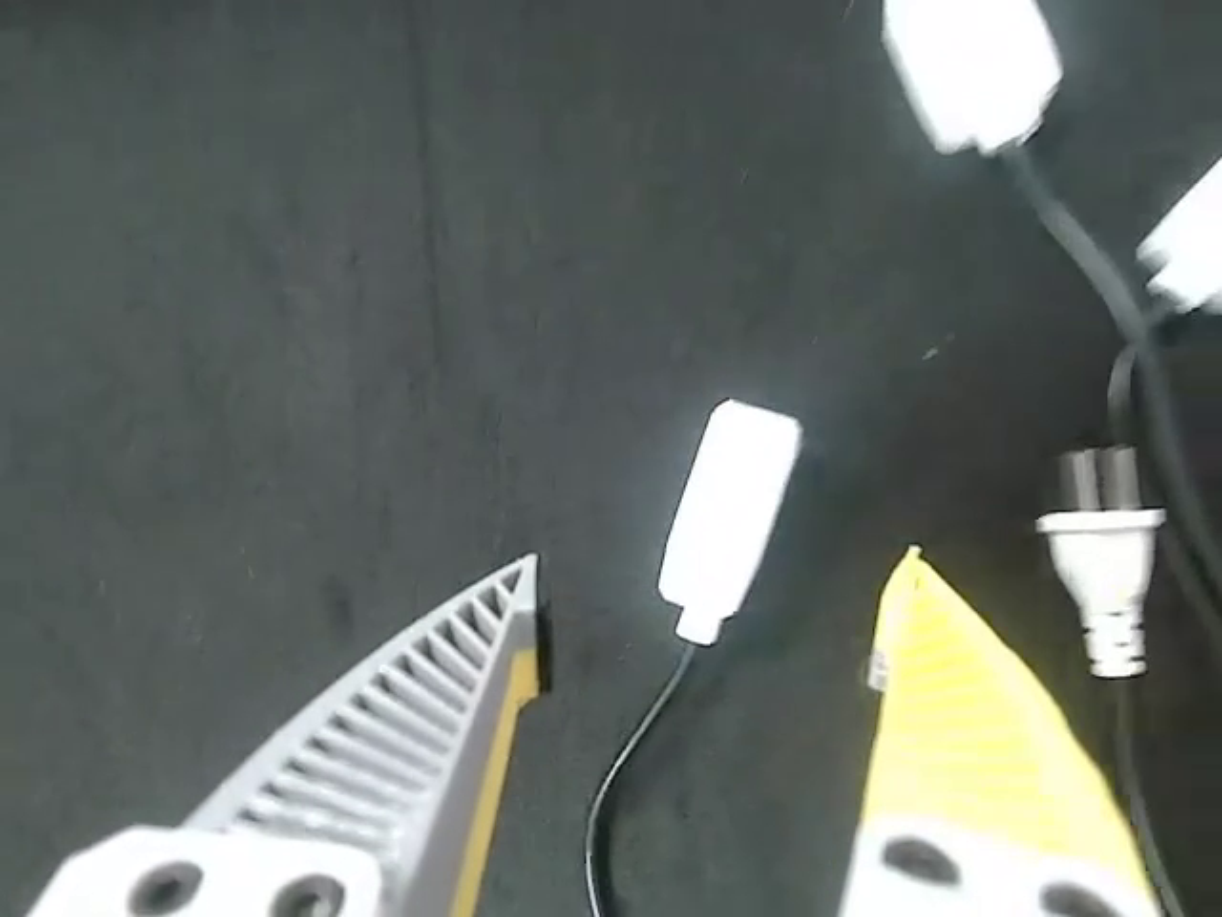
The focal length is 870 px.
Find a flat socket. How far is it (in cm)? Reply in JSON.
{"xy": [732, 505], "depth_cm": 19.9}
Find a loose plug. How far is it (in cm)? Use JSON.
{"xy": [1104, 553], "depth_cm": 20.3}
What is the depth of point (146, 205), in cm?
29.0
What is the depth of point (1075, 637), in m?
0.206
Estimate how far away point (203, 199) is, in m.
0.286
